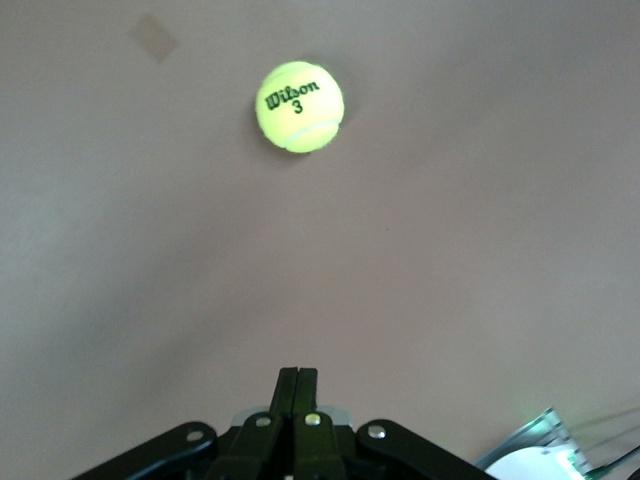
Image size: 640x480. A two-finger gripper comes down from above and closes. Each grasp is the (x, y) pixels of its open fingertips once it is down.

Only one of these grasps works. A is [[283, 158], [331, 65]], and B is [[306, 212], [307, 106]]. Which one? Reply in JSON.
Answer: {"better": "A", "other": "finger_hits_object"}

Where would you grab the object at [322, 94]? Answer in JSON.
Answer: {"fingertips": [[294, 164], [302, 48]]}

